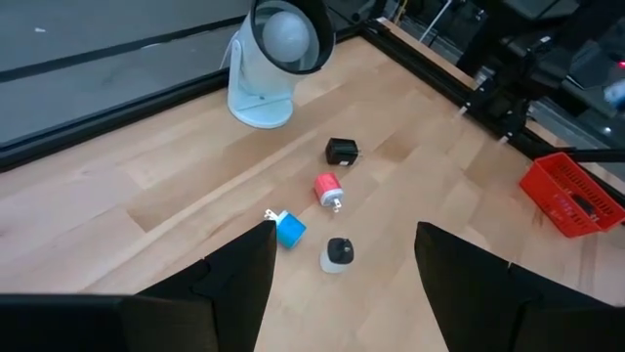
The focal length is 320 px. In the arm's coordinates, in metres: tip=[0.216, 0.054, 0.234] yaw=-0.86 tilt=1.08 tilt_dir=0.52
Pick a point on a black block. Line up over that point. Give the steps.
Black block: pixel (342, 152)
Going straight down, the gripper lands: below the picture
Gap right in the picture ~ 0.105 m
Gap up in the picture ~ 0.277 m
Picture right, in the arm's axes = (cos(yaw), sin(yaw)) = (cos(-0.86), sin(-0.86)) = (0.652, -0.758)
Picture up, in the arm's axes = (-sin(yaw), cos(yaw)) = (0.758, 0.652)
Move = gap right * picture right + gap up * picture up = 0.105 * (0.652, -0.758) + 0.277 * (0.758, 0.652) = (0.278, 0.101) m
Target = tip + move = (0.216, 0.054) + (0.278, 0.101) = (0.494, 0.155) m
Distance to move = sqrt(0.278**2 + 0.101**2) = 0.296 m
Lined up to begin with (within 0.02 m)? 0.296 >= 0.02, so no
